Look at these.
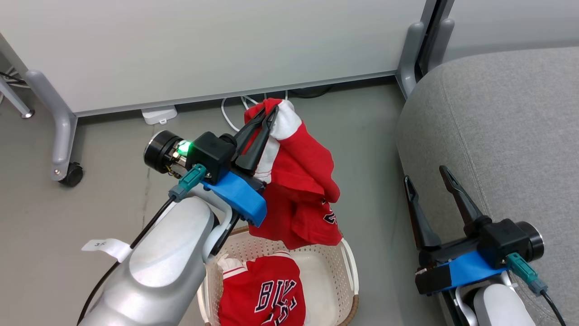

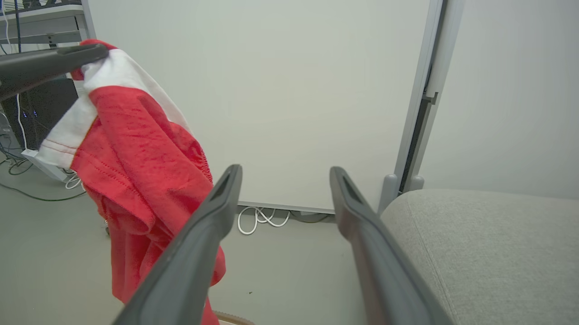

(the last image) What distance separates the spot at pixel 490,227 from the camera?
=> 31.6 cm
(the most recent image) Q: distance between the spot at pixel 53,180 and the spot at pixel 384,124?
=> 163.5 cm
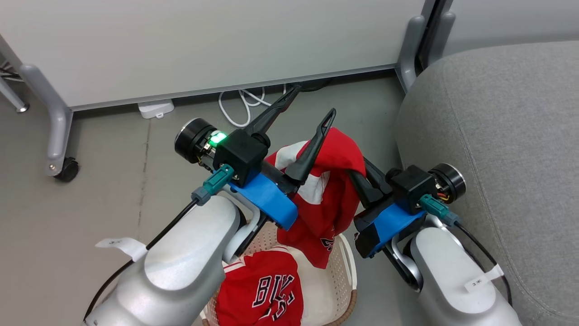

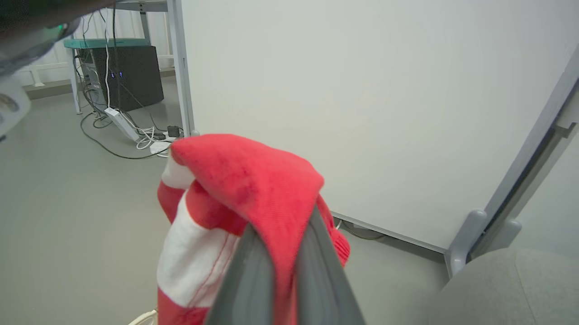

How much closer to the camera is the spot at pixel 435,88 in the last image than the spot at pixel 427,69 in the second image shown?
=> 7.9 cm
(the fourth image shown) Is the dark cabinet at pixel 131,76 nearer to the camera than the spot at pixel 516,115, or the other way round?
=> the spot at pixel 516,115
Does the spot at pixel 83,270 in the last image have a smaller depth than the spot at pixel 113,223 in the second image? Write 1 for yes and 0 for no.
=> 0
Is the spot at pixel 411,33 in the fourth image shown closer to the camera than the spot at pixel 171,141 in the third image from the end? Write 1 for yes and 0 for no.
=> 0
